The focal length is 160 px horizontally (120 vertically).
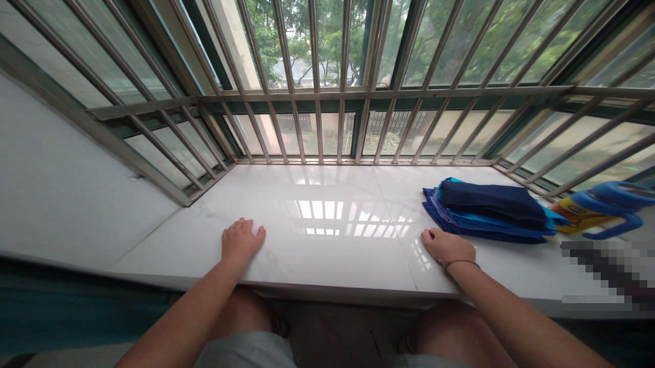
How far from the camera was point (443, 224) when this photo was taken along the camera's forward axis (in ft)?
1.69

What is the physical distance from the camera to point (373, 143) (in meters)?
4.44

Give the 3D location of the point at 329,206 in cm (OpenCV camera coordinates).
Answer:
(5.6, 29.8, 130.3)

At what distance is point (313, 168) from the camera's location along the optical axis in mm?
938

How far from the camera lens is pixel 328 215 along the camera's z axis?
1416 mm

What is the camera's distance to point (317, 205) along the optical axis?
1.32 meters

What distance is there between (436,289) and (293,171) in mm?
838

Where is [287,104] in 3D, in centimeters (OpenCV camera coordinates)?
(-16.7, -46.8, 75.8)

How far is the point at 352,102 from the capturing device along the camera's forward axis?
68.5cm

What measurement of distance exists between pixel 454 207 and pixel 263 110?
888 mm

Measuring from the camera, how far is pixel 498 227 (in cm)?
44.9

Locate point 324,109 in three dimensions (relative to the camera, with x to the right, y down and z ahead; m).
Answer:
(0.007, -0.406, 0.703)

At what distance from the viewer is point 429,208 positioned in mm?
584

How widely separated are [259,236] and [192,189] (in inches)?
19.09

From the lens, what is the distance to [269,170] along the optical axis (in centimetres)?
95.2
